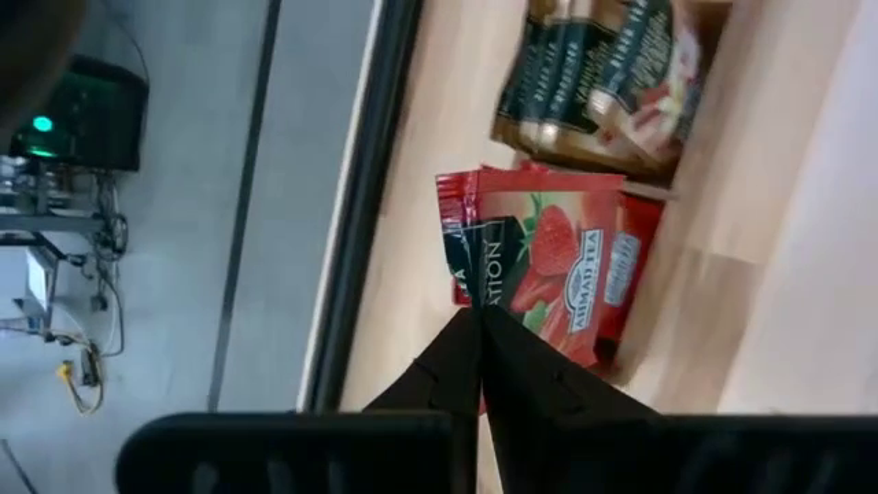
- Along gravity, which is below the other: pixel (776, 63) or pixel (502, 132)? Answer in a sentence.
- It's pixel (776, 63).
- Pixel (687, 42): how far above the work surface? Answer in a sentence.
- Its height is 2.0 inches.
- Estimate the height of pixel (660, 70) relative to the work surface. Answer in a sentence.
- Its height is 2.4 inches.
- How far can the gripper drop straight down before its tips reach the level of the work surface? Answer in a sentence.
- I'd estimate 5.8 inches.
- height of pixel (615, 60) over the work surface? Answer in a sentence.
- Its height is 3.1 inches.
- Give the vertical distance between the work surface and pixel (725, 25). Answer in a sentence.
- It's 1.8 inches up.
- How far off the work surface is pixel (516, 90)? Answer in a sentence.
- It's 2.7 inches up.
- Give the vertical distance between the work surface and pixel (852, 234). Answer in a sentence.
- It's 0.0 inches up.
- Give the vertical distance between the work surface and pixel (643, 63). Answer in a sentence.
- Its height is 2.8 inches.
